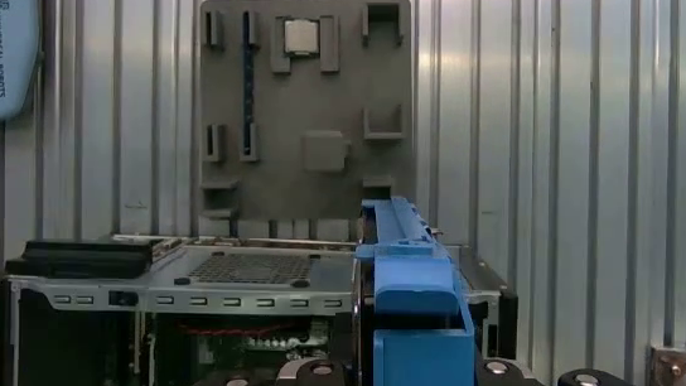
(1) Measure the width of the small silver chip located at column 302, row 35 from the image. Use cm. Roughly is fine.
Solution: 3
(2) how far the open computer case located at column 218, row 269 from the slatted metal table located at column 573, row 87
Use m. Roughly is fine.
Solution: 0.37
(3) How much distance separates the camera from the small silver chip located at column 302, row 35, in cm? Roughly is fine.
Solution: 48
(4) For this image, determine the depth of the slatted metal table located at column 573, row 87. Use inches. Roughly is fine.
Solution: 20
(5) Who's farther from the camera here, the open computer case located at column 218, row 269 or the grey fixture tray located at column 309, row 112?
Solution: grey fixture tray
